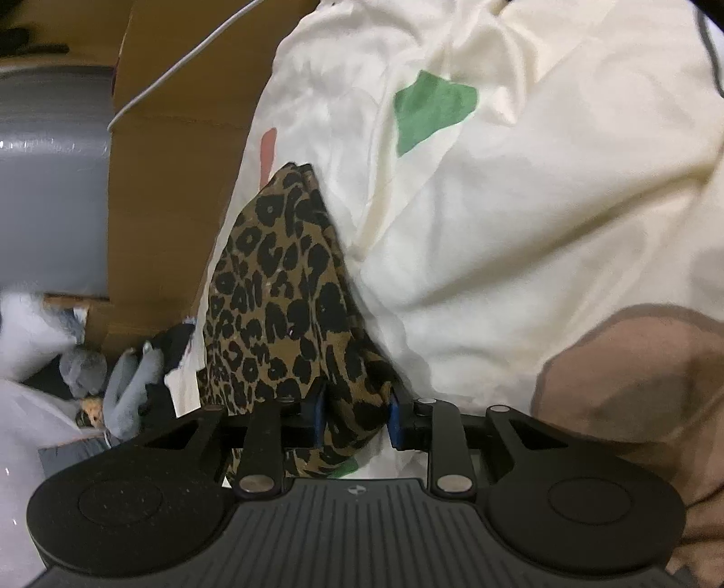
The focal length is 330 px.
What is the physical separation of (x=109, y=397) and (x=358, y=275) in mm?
934

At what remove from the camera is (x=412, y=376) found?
5.20 inches

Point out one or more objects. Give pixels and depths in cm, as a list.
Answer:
- brown garment [634, 375]: 6.1 cm

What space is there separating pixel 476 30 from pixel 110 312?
90.1 cm

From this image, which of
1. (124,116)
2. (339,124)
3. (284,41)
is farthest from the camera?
(124,116)

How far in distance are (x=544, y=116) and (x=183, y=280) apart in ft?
2.455

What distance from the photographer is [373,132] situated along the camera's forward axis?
164 millimetres

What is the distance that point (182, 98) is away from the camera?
332 mm

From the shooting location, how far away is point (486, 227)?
0.096 meters

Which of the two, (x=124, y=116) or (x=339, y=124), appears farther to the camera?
(x=124, y=116)

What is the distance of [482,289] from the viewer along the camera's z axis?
0.365 ft

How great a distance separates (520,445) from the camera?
0.212 ft

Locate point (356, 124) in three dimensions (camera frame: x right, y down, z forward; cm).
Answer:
(-0.1, -11.1, 18.5)

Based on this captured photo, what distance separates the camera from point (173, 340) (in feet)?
2.426

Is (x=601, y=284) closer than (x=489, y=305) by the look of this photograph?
Yes

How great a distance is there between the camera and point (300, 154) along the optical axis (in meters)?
0.255

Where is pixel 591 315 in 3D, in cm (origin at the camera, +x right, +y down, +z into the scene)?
(6.6, 0.3, 7.9)

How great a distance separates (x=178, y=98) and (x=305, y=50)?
206 millimetres
